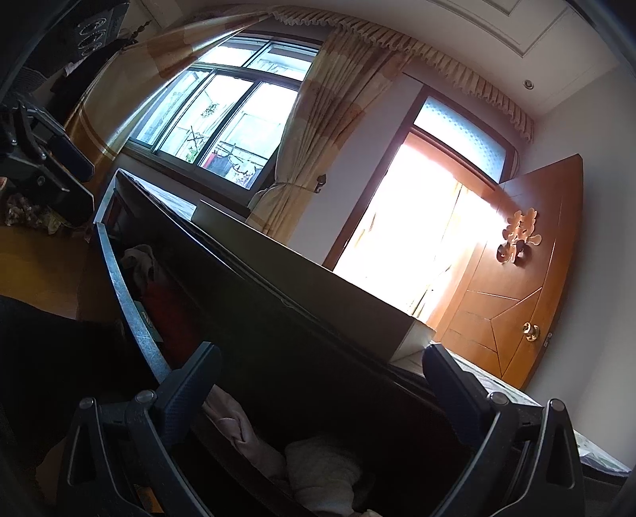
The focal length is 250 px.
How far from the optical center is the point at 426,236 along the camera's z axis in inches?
111.60

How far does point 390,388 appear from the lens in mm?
111

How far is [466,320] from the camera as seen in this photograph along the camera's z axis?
3.539 ft

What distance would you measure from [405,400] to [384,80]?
182.8 centimetres

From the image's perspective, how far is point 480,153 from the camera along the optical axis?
132.8cm

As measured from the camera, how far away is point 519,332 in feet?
2.278

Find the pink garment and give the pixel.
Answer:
(235,430)

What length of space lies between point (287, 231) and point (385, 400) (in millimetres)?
1259

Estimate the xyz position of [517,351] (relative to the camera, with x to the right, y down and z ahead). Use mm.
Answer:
(741, 292, 659)

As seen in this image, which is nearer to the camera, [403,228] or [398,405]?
[398,405]

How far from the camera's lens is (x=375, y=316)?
0.439ft

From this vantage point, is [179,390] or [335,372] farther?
[335,372]

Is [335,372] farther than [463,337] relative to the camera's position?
No

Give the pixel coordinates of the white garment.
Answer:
[322,473]

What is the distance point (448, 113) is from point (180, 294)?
1.954 m

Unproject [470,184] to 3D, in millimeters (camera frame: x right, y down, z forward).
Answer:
(1092, -657, 1456)

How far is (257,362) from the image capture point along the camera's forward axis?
5.81 inches

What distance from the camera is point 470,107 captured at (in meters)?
1.274

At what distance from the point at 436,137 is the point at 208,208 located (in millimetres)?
1662
